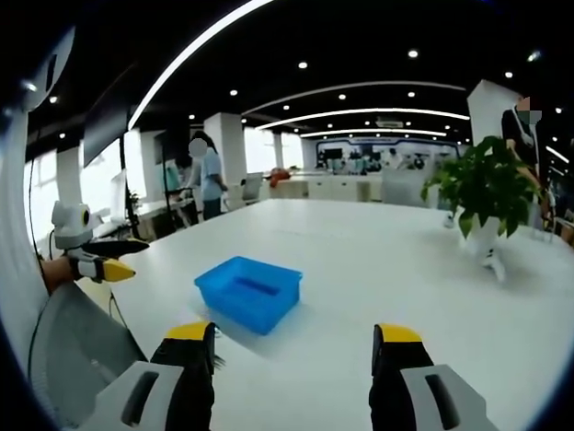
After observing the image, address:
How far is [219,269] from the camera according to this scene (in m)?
0.362

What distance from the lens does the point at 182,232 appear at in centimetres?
80.5

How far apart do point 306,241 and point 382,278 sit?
27.7cm

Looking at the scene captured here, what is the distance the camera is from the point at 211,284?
33.9 cm

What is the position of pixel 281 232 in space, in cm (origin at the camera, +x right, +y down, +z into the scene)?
(-1.8, 6.1, 69.0)

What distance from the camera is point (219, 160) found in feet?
6.623

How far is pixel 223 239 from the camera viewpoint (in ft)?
2.169

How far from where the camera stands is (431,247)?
0.449 meters

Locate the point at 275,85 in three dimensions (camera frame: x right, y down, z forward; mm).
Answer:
(-227, -2432, 3028)

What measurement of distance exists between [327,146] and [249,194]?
3798mm

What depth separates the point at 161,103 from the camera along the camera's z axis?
105.24 inches

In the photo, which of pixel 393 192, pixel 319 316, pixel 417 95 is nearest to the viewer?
pixel 319 316

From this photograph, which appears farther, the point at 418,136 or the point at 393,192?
the point at 418,136

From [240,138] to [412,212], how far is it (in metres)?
4.140

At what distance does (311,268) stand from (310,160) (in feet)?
17.499

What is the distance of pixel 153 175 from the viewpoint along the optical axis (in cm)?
336.4

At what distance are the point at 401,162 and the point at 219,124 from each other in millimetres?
4463

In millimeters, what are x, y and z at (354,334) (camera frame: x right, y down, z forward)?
(98, 171, 230)

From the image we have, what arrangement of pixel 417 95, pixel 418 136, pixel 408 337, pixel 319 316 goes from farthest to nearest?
pixel 418 136 > pixel 417 95 > pixel 319 316 > pixel 408 337

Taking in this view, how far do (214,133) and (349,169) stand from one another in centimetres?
356.5

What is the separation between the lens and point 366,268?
40.3 centimetres

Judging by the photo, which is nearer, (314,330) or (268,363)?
(268,363)

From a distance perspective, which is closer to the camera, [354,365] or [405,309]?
[354,365]
